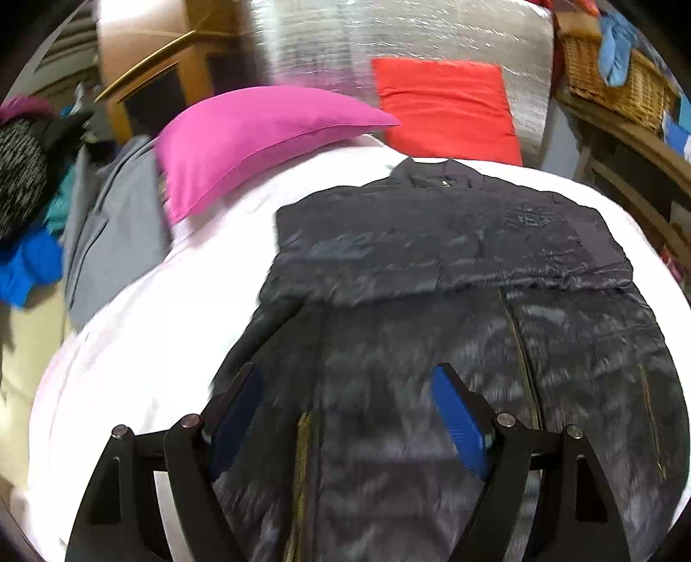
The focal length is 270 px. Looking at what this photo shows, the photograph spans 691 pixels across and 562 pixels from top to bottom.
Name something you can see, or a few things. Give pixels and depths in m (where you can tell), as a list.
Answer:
- red cushion [445,108]: 0.536 m
- dark quilted jacket [432,268]: 0.231 m
- wicker basket [645,92]
- pink pillow [255,134]: 0.311 m
- white bed [143,328]: 0.280 m
- grey garment [108,233]

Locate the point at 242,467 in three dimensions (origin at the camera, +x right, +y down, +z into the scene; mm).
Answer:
(-71, 117, 147)

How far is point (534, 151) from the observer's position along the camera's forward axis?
0.68 meters

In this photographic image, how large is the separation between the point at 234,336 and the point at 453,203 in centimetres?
29.2

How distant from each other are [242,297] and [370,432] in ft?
0.67

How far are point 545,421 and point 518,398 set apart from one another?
0.03 meters

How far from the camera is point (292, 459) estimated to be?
15.6 cm

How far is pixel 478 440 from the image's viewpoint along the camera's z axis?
0.209ft

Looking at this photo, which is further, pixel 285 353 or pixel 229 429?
pixel 285 353

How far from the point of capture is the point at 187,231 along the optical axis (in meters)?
0.43

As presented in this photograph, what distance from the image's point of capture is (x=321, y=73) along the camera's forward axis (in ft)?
2.01

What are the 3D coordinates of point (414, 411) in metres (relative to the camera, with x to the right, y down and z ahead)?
(0.049, 0.081, 0.173)

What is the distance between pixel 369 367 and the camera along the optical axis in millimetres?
199

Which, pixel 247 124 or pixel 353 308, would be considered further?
pixel 247 124

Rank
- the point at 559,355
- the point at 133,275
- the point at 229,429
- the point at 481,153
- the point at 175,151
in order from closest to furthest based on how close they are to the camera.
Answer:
the point at 229,429 < the point at 559,355 < the point at 175,151 < the point at 133,275 < the point at 481,153

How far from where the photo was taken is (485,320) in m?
0.21

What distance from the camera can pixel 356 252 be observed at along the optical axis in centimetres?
24.8

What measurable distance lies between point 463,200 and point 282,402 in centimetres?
30.2
